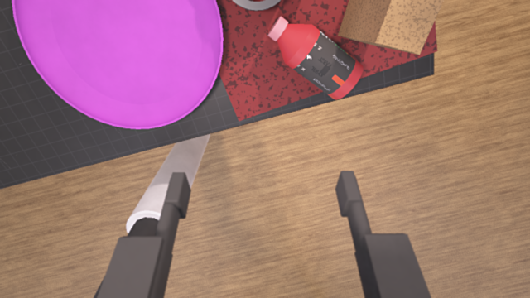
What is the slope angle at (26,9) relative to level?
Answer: 39 deg
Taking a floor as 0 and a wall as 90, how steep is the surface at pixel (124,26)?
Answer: 0 deg
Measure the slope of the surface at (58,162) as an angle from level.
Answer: 0 deg
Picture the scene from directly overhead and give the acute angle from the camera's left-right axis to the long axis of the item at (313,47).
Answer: 35 deg
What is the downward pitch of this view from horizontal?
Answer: 65 deg
